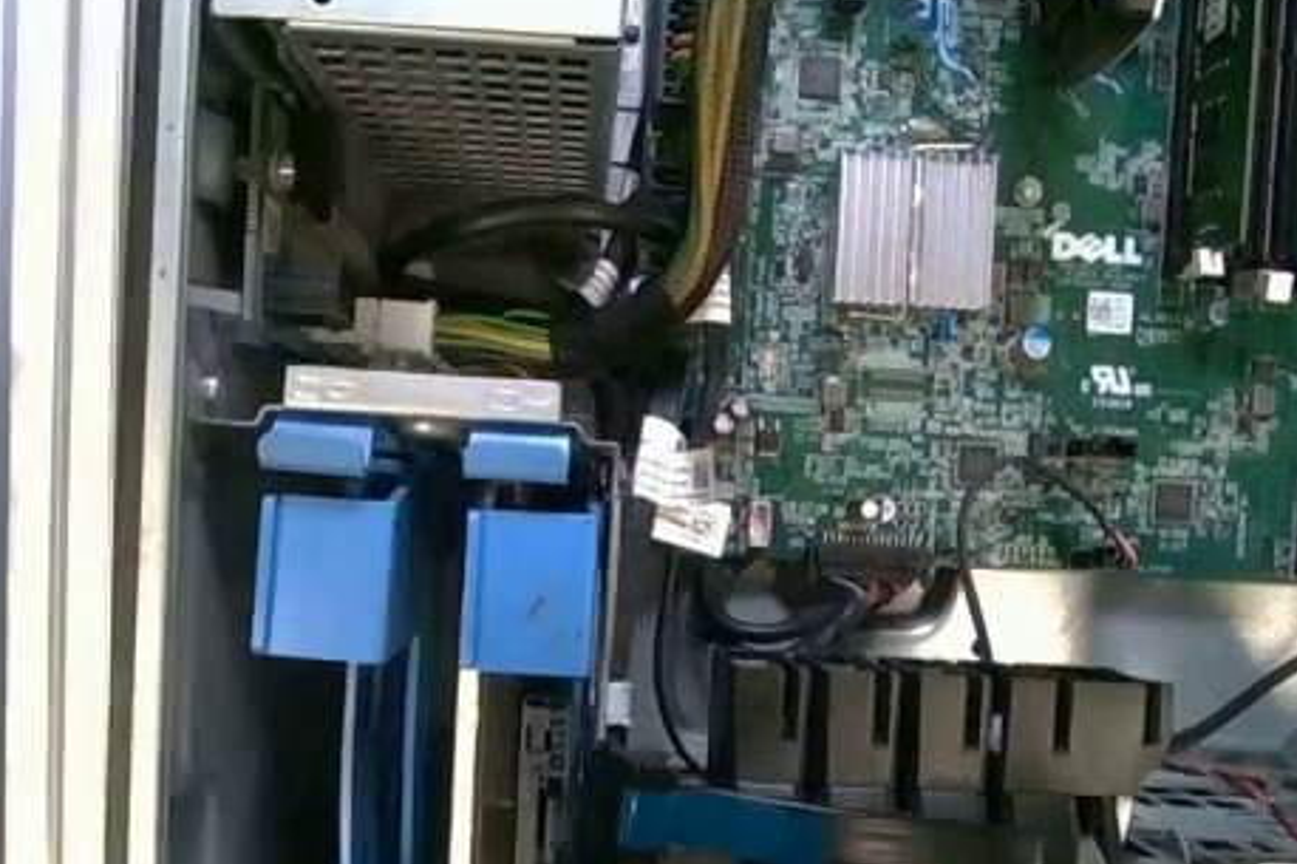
What width must the gripper clear to close on the silver heatsink at (918, 211)? In millimeters, please. No need to be exact.
=> 44 millimeters
